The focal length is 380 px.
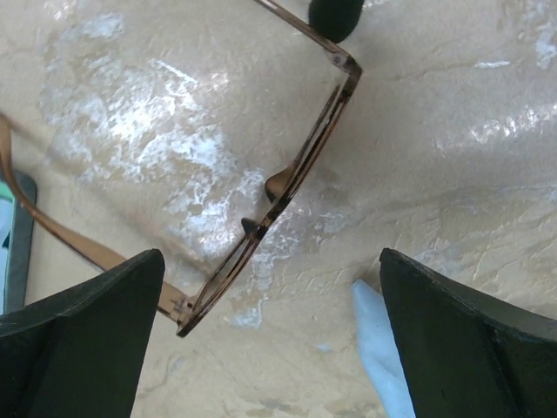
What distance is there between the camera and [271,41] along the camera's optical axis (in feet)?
0.537

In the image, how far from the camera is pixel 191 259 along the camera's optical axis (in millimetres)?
213

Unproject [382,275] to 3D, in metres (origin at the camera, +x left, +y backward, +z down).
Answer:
(-0.041, -0.151, 0.027)

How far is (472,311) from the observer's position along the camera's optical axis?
86 millimetres

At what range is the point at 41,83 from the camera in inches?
7.36

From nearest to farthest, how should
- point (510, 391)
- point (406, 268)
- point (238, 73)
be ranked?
1. point (510, 391)
2. point (406, 268)
3. point (238, 73)

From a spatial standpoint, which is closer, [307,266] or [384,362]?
[384,362]

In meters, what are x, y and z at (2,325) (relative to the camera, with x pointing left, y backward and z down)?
(0.057, -0.076, 0.024)

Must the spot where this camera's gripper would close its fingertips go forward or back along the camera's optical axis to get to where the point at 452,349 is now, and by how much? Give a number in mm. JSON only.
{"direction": "back", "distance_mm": 59}

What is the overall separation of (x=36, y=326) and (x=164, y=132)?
12.9cm

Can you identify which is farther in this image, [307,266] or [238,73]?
[307,266]

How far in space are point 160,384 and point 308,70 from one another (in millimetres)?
223

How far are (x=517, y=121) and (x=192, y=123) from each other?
0.144 metres

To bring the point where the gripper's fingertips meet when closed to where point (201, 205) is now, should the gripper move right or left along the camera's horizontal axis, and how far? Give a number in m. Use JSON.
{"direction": "left", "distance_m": 0.037}

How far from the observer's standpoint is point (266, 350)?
229mm

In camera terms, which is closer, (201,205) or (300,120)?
(300,120)

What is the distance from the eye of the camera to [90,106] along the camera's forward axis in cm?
18.8

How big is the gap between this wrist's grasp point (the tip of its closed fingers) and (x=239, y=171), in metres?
0.063

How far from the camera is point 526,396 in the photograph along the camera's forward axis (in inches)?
2.47

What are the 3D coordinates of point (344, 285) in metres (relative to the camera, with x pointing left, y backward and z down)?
(-0.035, -0.203, 0.041)

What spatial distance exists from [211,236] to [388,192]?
9.5 cm

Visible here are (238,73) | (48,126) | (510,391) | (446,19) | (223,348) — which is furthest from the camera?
(223,348)

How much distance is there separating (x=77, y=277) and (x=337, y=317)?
16.1cm

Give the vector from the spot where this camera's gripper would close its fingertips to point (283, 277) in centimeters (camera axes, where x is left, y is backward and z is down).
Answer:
(-0.7, -6.0, 0.9)

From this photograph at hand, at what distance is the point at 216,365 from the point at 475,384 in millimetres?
192

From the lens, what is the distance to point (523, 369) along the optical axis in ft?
0.209

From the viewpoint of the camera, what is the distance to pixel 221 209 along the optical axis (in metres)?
0.198
